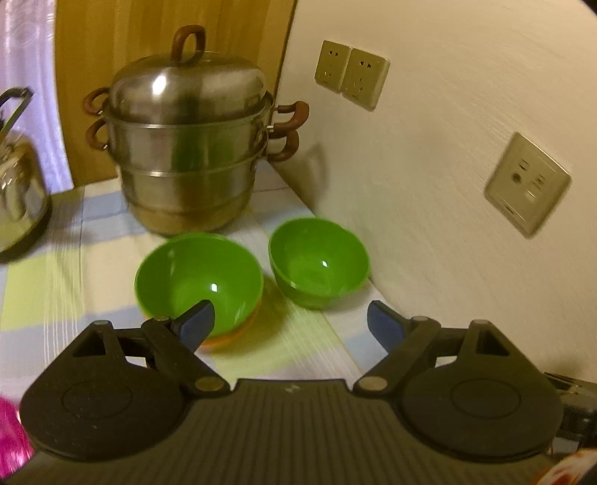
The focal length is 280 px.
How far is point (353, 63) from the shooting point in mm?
386

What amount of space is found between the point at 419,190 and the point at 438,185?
0.106 ft

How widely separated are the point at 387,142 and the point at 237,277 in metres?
0.291

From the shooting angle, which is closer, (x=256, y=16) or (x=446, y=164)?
(x=446, y=164)

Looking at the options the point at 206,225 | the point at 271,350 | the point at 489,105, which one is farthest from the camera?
the point at 206,225

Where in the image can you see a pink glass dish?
(11,437)

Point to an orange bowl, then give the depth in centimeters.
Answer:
(228, 338), 28.2 centimeters

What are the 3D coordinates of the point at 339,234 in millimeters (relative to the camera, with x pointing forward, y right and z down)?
(431, 76, -4)

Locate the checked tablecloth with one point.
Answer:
(299,347)

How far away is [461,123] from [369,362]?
1.110 feet

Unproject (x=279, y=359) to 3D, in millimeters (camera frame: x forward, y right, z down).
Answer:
(337, -15, 159)

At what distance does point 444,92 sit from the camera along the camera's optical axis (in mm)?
278

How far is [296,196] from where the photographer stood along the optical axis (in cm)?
60.7

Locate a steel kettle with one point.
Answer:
(19, 198)

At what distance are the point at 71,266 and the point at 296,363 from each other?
0.394 m

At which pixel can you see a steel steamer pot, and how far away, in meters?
[190,138], 0.332 meters

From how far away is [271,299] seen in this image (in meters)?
0.406

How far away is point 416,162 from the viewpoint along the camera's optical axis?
34.8cm

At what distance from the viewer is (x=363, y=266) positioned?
391 mm

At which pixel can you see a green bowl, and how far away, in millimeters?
(198, 276), 359 millimeters

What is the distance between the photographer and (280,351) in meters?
0.345

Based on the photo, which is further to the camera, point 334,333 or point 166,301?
point 334,333

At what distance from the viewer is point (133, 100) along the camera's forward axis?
29.1 cm
